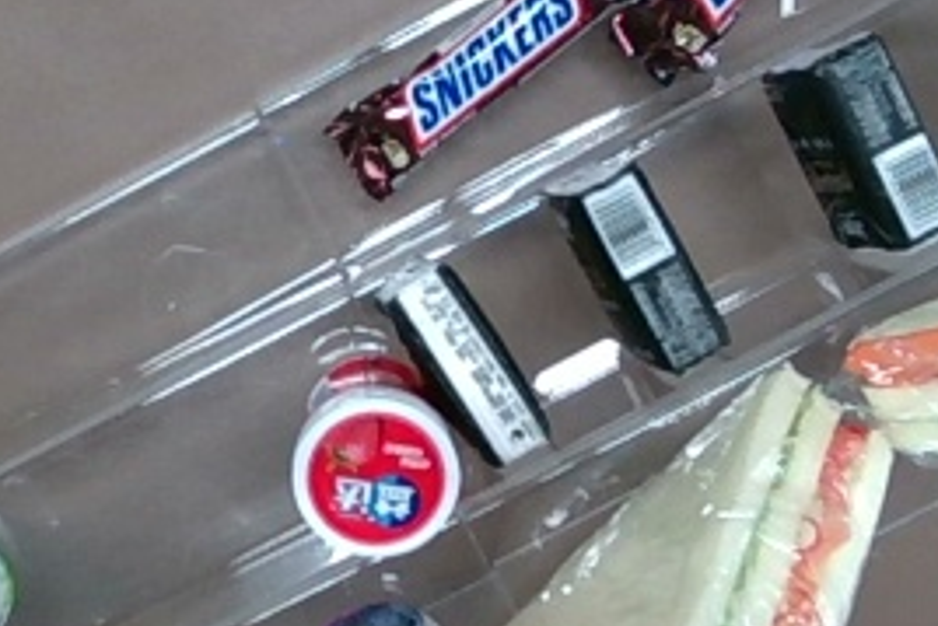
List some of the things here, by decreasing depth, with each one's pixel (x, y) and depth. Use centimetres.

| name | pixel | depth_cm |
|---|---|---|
| small black box | [467, 368] | 46.6 |
| small black box | [624, 243] | 46.1 |

